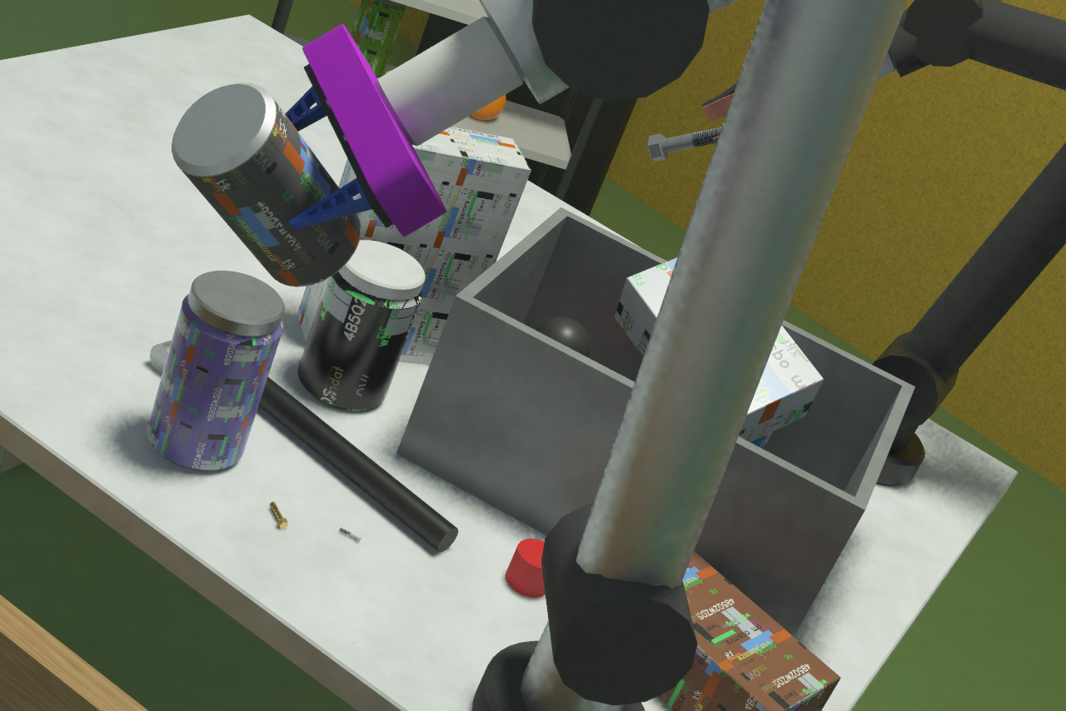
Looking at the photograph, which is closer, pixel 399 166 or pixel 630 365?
pixel 399 166

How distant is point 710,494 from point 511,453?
35.7cm

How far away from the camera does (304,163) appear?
942mm

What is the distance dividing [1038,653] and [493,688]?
2.37 meters

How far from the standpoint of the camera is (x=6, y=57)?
3916 millimetres

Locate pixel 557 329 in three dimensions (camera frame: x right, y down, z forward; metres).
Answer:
(0.023, -0.024, 1.501)

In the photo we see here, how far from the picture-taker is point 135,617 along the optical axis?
2.50 metres

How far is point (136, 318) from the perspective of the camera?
4.909 feet

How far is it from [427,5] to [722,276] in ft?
6.11

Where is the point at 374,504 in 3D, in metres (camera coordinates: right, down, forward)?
(-0.134, 0.126, 1.385)

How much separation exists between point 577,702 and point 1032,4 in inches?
118.06

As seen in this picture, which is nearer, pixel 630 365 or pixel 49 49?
pixel 630 365

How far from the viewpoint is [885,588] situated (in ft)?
5.09

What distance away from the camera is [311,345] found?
1.47 metres

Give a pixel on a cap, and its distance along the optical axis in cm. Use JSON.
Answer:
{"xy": [527, 569], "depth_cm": 134.0}

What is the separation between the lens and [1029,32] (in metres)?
1.57

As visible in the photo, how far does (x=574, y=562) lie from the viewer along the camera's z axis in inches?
44.84

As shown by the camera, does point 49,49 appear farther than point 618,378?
Yes
